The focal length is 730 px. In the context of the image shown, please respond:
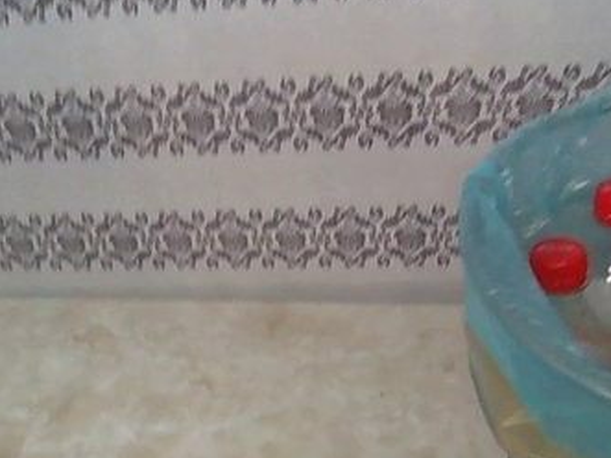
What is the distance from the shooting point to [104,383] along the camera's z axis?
2.348ft

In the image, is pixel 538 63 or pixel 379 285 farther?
pixel 379 285

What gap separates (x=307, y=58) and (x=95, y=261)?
0.343 metres

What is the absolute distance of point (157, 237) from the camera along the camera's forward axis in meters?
0.767

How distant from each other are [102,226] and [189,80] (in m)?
0.204

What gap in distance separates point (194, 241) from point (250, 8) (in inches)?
10.06

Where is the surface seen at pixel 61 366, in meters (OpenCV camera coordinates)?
(-0.235, 0.134, 0.746)

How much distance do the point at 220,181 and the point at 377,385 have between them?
242 mm

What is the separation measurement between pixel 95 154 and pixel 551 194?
485mm

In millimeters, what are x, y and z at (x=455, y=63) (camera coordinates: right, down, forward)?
(122, -135, 583)

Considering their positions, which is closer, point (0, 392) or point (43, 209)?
point (0, 392)

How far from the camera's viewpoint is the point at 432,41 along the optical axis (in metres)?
0.578

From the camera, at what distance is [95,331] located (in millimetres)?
782

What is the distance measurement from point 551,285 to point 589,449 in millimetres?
126

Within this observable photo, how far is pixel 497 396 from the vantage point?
29.1 cm

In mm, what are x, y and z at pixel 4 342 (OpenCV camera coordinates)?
(-307, 118, 797)

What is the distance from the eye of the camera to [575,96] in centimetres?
57.3

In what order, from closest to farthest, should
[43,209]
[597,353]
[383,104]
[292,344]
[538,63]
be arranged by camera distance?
[597,353] < [538,63] < [383,104] < [292,344] < [43,209]

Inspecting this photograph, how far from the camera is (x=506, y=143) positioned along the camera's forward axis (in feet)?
1.185

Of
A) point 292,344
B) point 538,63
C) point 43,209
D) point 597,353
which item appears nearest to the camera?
point 597,353

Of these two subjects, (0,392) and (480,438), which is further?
(0,392)

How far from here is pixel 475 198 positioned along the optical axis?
1.110ft

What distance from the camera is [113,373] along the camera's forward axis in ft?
2.371
